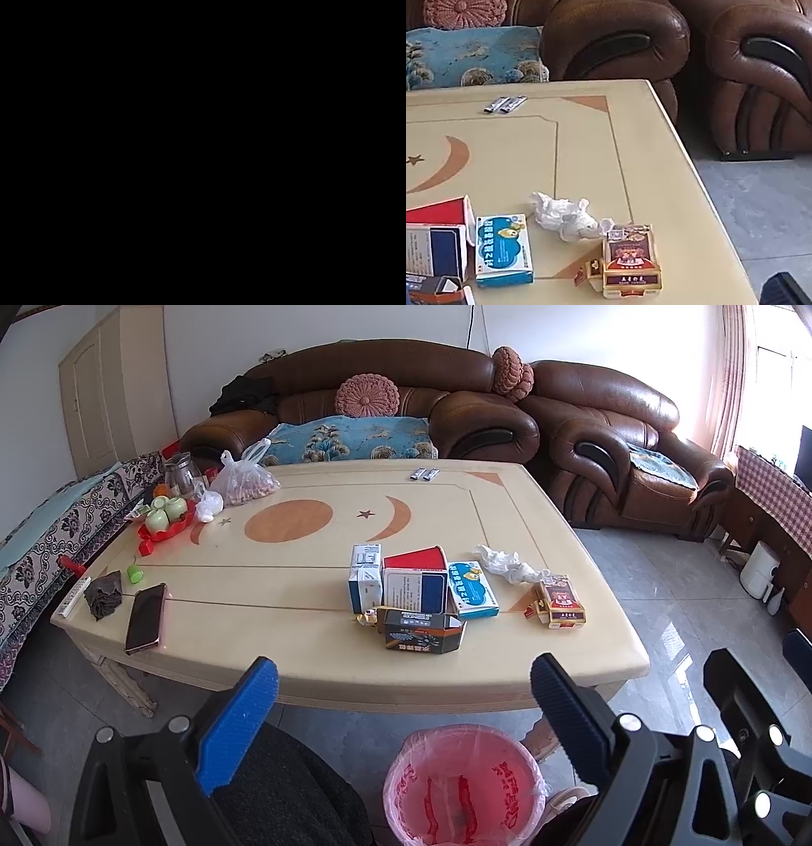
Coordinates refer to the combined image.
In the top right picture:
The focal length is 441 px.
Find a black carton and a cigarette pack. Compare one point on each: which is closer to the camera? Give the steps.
Black carton: pixel (442, 300), depth ≈ 37.7 cm
Cigarette pack: pixel (630, 261), depth ≈ 45.6 cm
Depths: 37.7 < 45.6
Answer: black carton
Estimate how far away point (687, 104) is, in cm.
168.8
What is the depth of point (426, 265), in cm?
44.8
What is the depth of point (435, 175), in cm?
67.2
